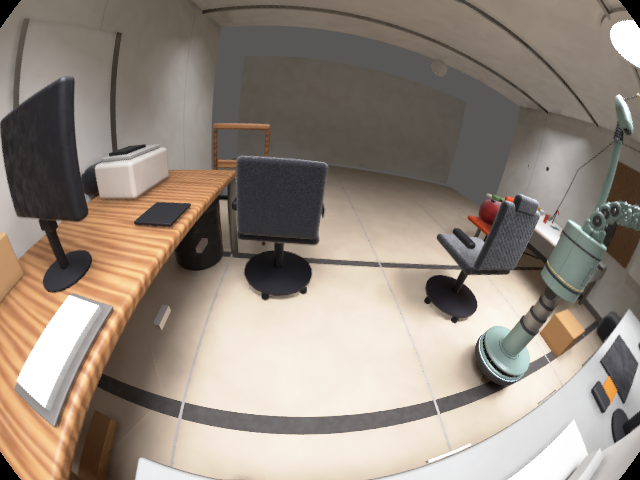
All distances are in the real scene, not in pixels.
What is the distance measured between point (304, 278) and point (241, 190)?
855 millimetres

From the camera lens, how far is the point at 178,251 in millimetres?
1640

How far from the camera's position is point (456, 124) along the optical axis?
5348 millimetres

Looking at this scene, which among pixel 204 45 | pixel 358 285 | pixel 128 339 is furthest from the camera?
pixel 204 45

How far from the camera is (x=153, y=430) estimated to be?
2.122 ft

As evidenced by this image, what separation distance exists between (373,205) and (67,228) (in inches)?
143.12

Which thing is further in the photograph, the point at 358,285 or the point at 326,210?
the point at 326,210

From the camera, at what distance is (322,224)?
108.17 inches

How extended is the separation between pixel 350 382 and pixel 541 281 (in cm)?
328.8

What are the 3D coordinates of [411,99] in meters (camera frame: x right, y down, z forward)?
(2.422, -3.720, 5.007)

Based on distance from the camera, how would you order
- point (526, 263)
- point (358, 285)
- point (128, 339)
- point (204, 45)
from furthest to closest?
1. point (526, 263)
2. point (204, 45)
3. point (358, 285)
4. point (128, 339)

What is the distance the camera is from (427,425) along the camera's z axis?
0.88m

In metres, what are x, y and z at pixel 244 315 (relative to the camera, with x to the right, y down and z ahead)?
(-0.510, 0.510, 1.450)

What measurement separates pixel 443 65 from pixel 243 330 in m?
4.18

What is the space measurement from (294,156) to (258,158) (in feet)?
16.25

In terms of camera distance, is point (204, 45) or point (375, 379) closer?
point (375, 379)

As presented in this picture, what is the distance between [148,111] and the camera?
1.50m

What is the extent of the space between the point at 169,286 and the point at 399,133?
20.034 ft

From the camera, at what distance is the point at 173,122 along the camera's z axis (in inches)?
79.03

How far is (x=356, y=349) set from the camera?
1.34m

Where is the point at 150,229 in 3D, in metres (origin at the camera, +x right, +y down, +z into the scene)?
(-0.746, -0.046, 0.827)

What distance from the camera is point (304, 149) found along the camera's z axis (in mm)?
5629

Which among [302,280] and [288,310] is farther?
[302,280]
